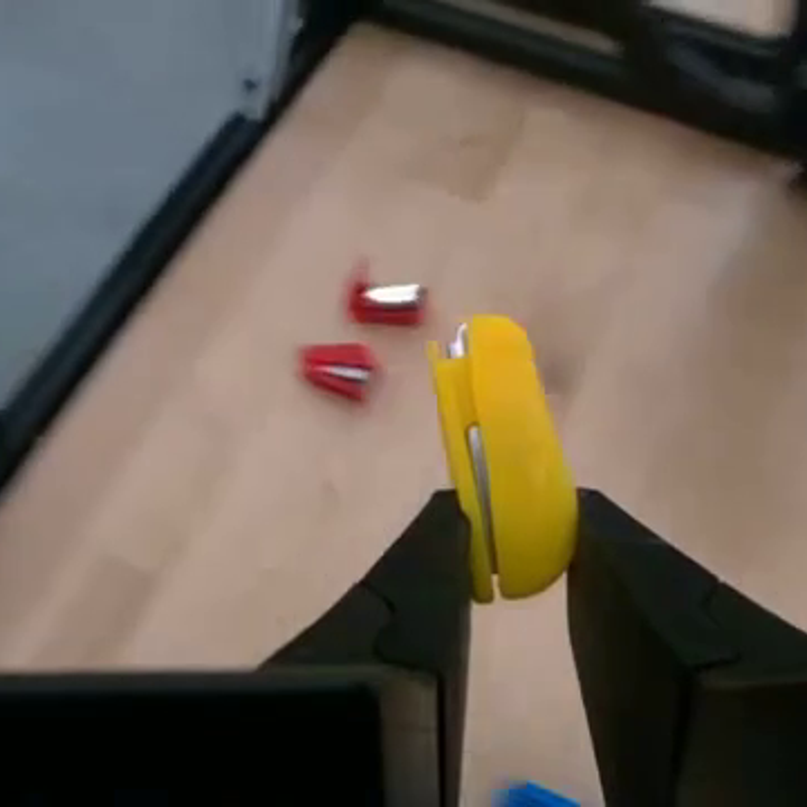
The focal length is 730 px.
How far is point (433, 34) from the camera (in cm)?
47.4
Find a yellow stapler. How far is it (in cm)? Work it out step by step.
Position in the image: (501, 449)
Edges: (449, 467), (561, 444)
Size in the image = sqrt((561 - 449)^2 + (467 - 444)^2) = 114 px
Real size ≈ 1.6 cm
Depth = focal length * real size / size in the image = 730 * 1.6 / 114 = 10.2 cm
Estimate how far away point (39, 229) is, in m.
0.416
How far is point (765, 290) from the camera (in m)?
0.398
